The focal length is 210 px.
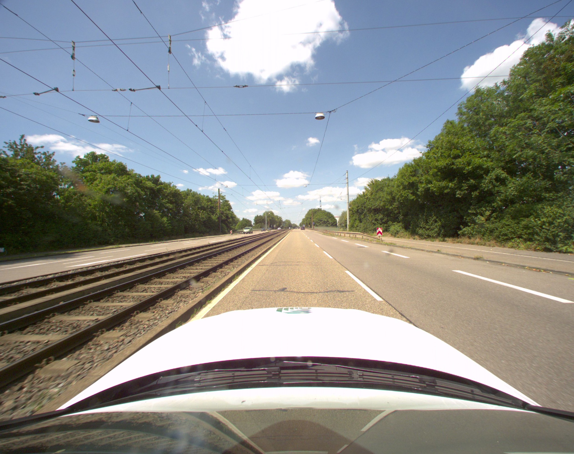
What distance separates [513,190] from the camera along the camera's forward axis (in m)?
12.2

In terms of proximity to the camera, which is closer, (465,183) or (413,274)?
(413,274)

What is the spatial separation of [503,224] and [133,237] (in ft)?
126

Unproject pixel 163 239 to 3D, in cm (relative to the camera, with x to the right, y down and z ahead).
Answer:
(-2047, 219, 3454)

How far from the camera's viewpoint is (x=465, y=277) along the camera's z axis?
6.16 metres

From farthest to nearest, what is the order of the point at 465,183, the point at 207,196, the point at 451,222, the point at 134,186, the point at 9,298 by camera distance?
the point at 207,196
the point at 134,186
the point at 451,222
the point at 465,183
the point at 9,298

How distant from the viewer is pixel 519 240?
37.2ft

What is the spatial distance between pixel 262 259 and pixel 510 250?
12524mm

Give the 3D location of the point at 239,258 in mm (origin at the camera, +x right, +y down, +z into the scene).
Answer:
(-2511, 1570, 10361)

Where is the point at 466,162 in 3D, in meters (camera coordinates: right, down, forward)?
(11.18, -3.96, 13.72)

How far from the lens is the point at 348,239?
2567cm

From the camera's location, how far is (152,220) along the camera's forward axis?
32585 millimetres

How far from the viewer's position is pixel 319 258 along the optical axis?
396 inches

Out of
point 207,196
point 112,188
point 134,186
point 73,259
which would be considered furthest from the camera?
point 207,196

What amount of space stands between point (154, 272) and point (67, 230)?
23.3 meters

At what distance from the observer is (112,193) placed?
26.3 m

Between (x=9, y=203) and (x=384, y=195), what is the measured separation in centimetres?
3542

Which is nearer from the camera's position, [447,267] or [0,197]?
[447,267]

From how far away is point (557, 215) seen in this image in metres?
9.70

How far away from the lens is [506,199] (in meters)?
12.9

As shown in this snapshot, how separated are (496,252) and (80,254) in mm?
26737

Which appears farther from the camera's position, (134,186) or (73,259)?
(134,186)

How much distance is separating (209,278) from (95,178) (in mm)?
35497
